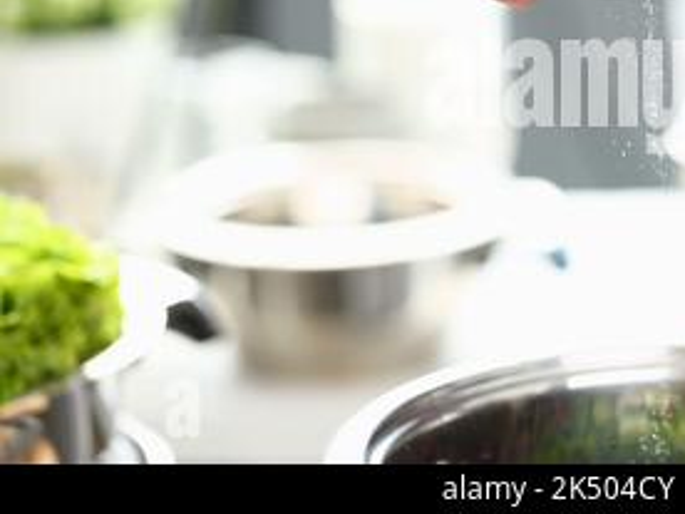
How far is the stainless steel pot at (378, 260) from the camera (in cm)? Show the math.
Edges: (155, 232), (552, 232)
Physical span: about 23.5 cm
Apparent span = 552 - 155 = 397 px
Focal length: about 2640 px
Depth = focal length * physical span / apparent span = 2640 * 23.5 / 397 = 156.3 cm
